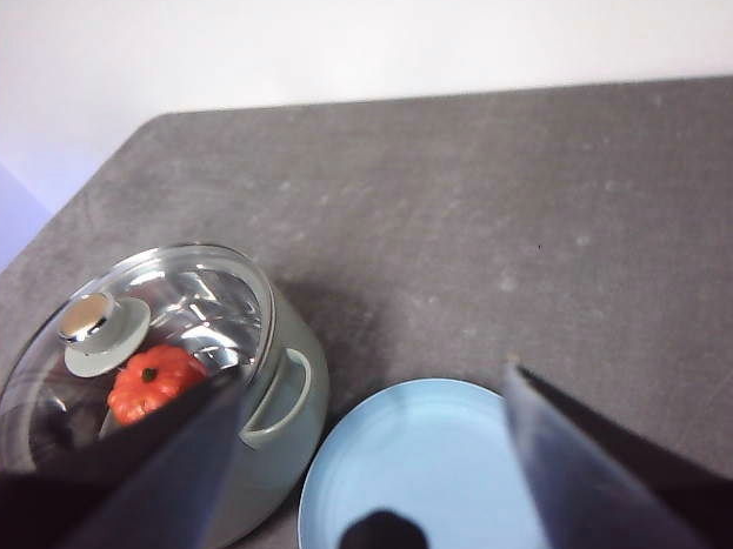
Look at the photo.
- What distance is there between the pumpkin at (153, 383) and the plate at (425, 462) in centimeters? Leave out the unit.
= 23.0
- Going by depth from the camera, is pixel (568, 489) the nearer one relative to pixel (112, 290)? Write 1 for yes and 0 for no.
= 1
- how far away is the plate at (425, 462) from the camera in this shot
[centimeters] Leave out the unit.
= 43.2
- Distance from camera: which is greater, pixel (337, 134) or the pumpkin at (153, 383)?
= pixel (337, 134)
